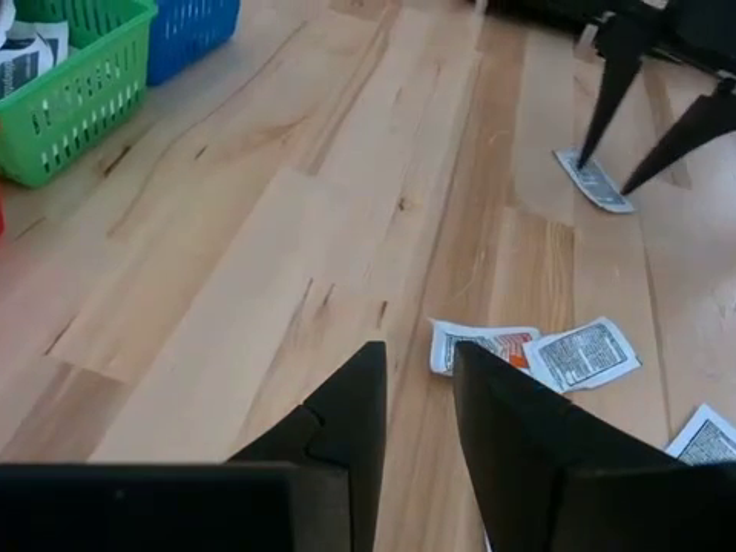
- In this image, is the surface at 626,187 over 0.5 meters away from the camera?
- no
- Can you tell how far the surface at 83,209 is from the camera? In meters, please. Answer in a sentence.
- The estimated depth of the surface at 83,209 from the camera is 0.244 meters.
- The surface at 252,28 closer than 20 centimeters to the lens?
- no
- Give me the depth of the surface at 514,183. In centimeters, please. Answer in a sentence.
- The surface at 514,183 appears at a camera distance of 31.2 centimeters.
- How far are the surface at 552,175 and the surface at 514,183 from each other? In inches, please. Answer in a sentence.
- The vector from the surface at 552,175 to the surface at 514,183 has a length of 1.3 inches.
